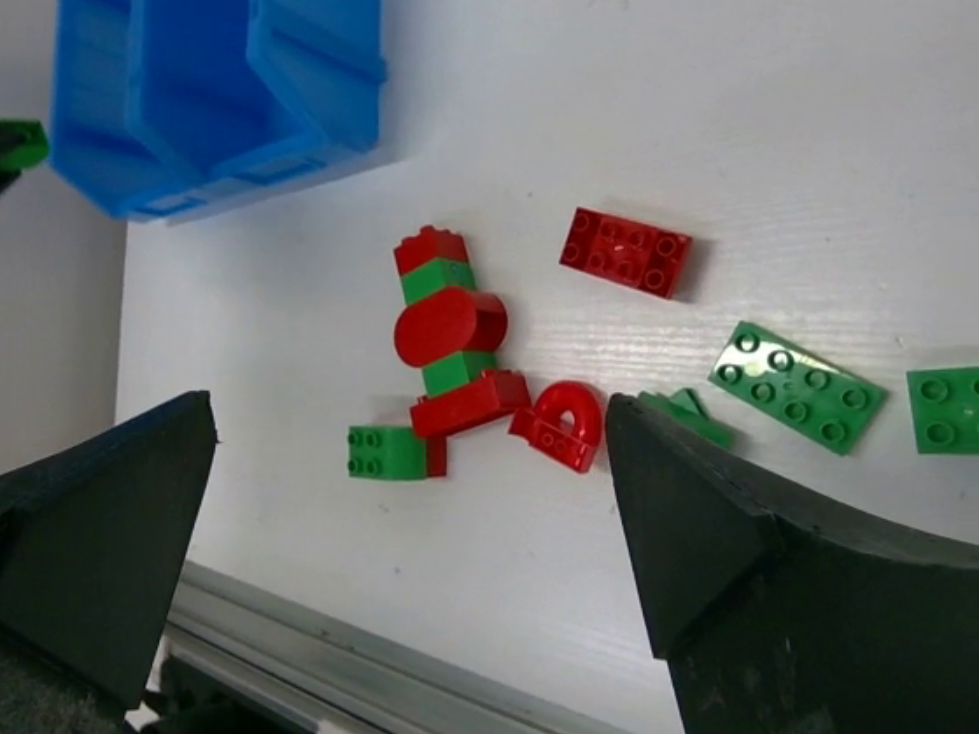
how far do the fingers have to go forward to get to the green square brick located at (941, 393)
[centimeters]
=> Looking down the gripper's axis, the fingertips are behind the green square brick located at (941, 393) by 6.3 cm.
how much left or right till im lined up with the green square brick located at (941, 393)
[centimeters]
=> The lateral move that lines the hand up with the green square brick located at (941, 393) is 19.4 cm right.
